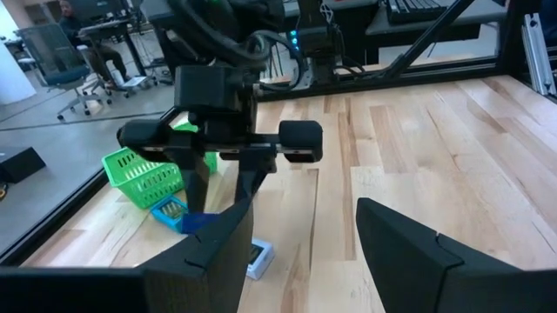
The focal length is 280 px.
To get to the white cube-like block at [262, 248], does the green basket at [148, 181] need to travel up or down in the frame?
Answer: down
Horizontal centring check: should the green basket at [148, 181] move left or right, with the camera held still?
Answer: right
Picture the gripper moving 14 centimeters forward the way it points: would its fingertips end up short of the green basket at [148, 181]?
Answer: yep
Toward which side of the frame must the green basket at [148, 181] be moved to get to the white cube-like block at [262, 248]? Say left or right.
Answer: right
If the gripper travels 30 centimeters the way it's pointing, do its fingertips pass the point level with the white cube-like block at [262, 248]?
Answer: yep
